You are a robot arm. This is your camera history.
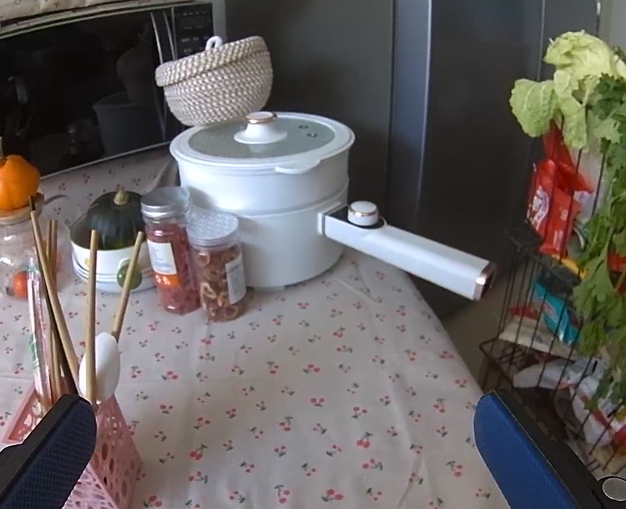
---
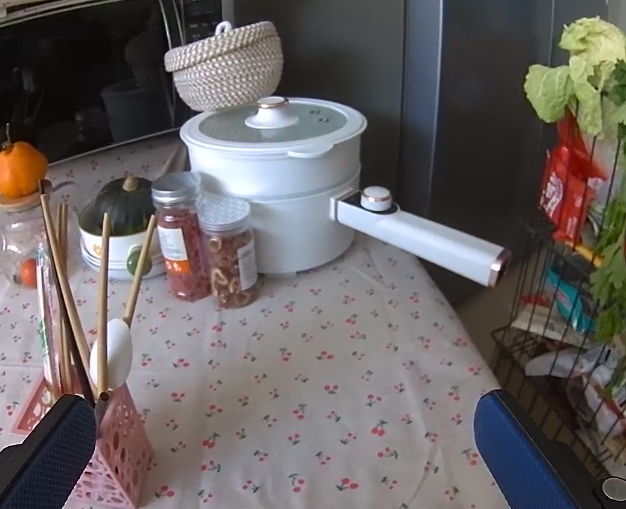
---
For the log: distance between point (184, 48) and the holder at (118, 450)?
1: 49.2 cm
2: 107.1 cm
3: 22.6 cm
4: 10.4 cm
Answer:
1
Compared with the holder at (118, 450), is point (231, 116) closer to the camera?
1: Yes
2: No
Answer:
2
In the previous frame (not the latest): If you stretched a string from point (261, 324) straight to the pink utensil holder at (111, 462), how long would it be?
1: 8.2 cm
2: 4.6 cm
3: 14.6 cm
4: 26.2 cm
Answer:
4
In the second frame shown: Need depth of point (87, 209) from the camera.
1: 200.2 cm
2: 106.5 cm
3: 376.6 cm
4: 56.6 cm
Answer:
4
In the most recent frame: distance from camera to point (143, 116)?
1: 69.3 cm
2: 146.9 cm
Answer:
1
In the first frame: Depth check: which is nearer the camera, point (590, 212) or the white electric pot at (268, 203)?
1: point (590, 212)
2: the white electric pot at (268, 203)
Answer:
1
